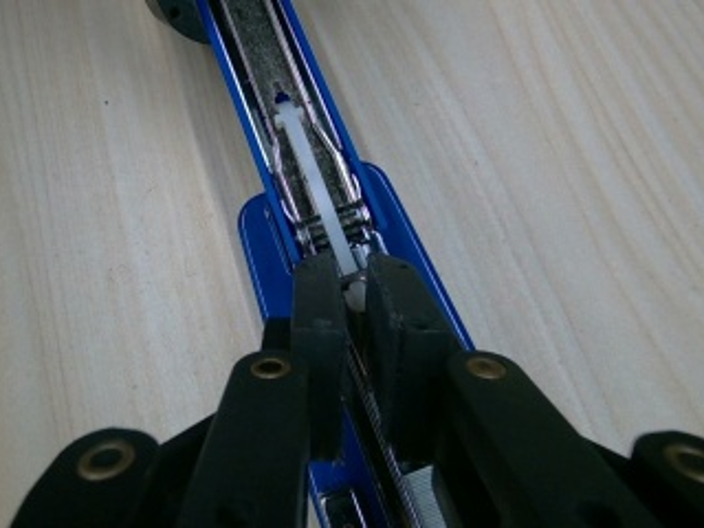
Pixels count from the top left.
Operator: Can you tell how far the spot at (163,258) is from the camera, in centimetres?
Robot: 14.6 cm or so.
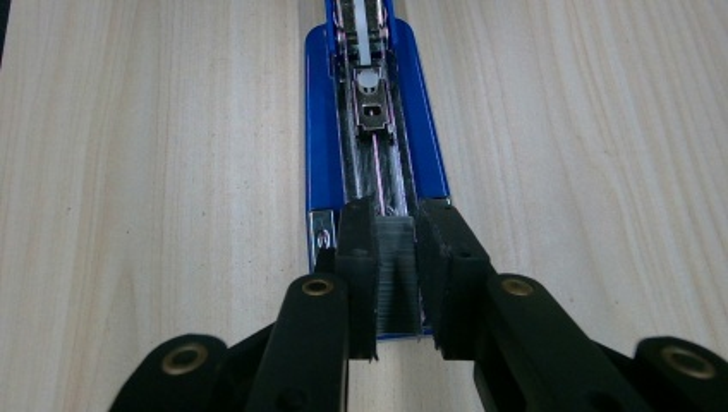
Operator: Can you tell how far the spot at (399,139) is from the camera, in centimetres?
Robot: 13.9 cm or so.
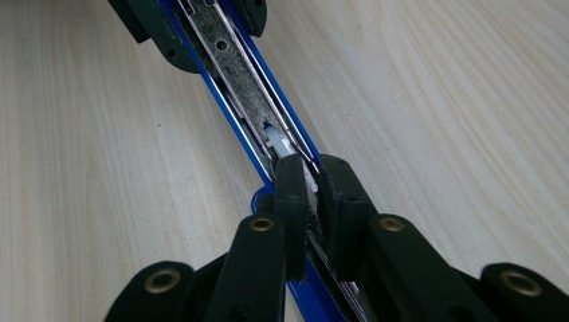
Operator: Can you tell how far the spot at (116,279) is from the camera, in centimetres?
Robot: 14.1 cm or so.
